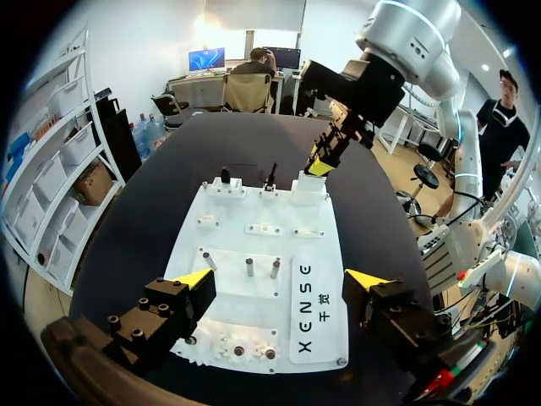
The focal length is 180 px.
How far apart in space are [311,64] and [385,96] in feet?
0.290

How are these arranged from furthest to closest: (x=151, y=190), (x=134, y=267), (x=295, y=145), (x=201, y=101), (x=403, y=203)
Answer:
1. (x=201, y=101)
2. (x=403, y=203)
3. (x=295, y=145)
4. (x=151, y=190)
5. (x=134, y=267)

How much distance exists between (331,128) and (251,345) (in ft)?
0.975

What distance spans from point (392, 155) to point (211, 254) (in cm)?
282.4

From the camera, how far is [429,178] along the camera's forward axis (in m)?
1.169

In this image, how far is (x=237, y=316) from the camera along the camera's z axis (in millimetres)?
182

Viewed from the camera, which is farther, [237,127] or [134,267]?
[237,127]

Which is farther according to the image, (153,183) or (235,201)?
(153,183)

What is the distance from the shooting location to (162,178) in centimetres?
34.7

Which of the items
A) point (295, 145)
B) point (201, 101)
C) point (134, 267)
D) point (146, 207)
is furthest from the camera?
point (201, 101)

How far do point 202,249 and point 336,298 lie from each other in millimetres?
198

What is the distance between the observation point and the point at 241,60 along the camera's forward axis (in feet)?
7.128

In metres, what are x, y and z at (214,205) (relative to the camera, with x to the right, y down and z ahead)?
(-0.114, -0.003, 0.302)

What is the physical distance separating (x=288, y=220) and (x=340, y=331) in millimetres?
191

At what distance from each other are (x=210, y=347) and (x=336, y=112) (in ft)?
1.079

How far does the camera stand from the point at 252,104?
1.708 m

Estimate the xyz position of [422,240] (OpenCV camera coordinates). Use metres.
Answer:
(1.081, 0.254, 1.002)

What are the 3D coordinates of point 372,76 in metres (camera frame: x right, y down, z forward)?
(0.098, -0.136, 0.129)

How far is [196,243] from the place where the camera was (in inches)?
9.69

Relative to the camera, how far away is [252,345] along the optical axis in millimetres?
154

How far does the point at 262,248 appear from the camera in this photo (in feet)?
0.833

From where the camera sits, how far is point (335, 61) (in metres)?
1.914
